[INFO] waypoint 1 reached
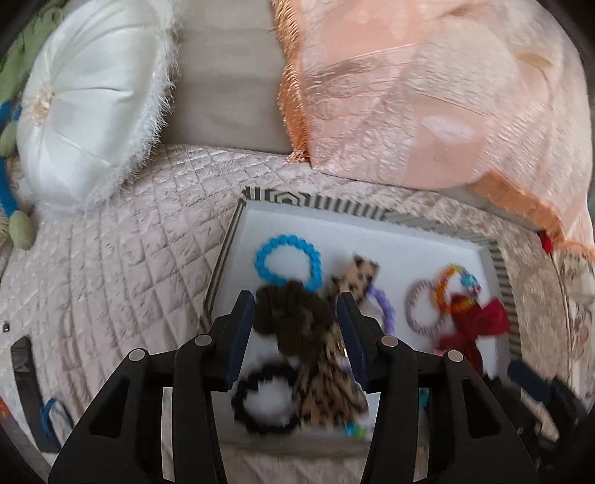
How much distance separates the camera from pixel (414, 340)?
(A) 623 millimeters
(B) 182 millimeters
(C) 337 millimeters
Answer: (B)
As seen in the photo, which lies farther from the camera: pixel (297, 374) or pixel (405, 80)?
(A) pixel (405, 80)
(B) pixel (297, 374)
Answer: (A)
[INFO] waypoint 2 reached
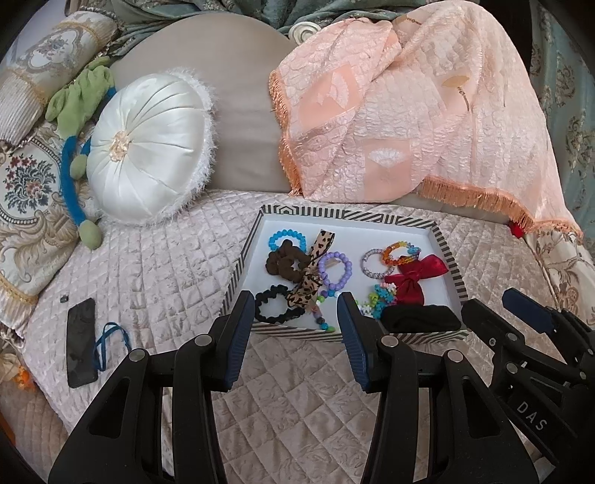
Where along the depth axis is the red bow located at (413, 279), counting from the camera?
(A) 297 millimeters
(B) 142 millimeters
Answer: (A)
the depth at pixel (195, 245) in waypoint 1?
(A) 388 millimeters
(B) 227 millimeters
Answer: (B)
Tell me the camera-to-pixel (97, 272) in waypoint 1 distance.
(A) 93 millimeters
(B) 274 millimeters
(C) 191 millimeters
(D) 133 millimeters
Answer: (C)
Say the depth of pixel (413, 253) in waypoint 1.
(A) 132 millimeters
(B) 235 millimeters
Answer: (B)
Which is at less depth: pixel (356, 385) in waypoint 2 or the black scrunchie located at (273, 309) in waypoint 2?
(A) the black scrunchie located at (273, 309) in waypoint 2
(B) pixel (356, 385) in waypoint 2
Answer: (B)
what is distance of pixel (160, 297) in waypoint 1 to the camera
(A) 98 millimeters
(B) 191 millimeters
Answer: (B)
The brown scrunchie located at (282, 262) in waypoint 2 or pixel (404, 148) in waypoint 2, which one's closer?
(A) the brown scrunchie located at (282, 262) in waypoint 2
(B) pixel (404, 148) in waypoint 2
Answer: (A)
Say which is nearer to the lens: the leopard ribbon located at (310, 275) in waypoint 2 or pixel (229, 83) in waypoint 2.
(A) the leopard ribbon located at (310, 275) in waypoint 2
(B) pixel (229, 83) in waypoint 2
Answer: (A)
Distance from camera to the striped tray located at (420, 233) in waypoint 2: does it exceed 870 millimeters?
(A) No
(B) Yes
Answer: (A)
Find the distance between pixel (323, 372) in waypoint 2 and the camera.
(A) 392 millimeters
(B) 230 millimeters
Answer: (B)
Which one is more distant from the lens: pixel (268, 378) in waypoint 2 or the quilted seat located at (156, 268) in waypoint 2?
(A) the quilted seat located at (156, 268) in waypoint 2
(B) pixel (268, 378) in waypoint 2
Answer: (A)
